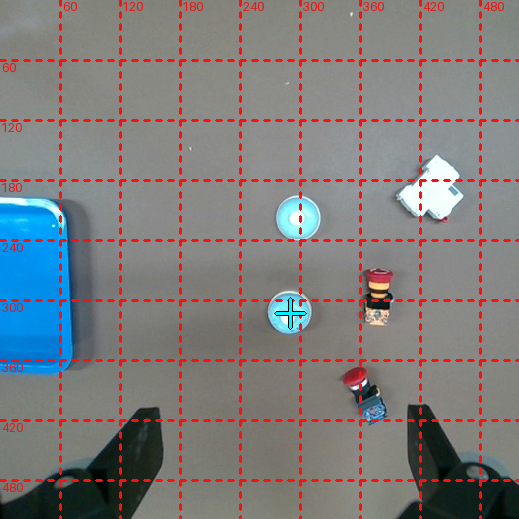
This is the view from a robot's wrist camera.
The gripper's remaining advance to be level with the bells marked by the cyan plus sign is 423 mm.
